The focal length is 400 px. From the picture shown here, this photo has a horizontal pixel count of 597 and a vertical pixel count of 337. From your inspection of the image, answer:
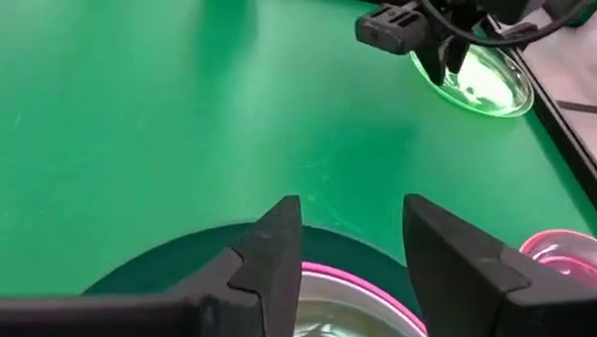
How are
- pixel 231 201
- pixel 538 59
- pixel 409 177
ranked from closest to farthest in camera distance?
pixel 231 201
pixel 409 177
pixel 538 59

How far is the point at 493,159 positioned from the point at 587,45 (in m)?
3.446

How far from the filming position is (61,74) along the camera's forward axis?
313mm

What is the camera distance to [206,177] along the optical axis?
0.290 metres

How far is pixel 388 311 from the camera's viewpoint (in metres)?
0.212

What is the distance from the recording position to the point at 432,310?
0.085 m

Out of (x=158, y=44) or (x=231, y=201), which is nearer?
(x=231, y=201)

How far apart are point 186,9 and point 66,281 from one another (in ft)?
0.966

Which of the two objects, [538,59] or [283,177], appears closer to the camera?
[283,177]

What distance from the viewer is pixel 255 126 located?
0.332m

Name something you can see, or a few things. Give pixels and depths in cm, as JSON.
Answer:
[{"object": "small pink plate", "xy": [586, 255], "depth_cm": 32.6}]

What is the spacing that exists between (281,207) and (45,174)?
0.227m

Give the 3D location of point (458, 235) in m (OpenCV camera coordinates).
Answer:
(0.032, 0.013, 0.078)

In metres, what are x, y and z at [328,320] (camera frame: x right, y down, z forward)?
(0.015, 0.077, 0.203)

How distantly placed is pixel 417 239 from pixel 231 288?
0.047 metres

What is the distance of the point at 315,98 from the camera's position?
375mm

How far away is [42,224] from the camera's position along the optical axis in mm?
239

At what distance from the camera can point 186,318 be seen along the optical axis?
3.6 cm
